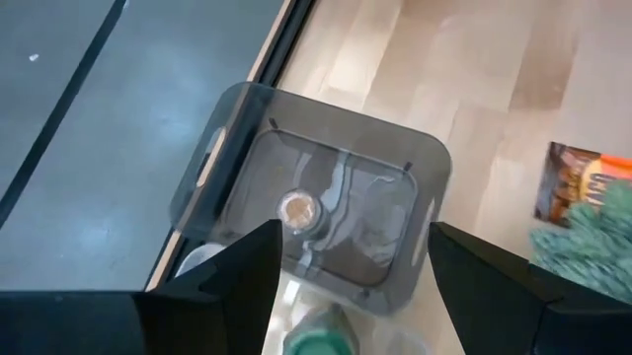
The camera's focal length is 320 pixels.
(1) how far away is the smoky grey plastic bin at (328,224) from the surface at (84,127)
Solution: About 1.441 metres, straight-line.
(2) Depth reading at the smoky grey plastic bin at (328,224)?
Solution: 0.317 metres, roughly.
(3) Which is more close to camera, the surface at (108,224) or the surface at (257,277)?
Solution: The surface at (257,277) sits closer.
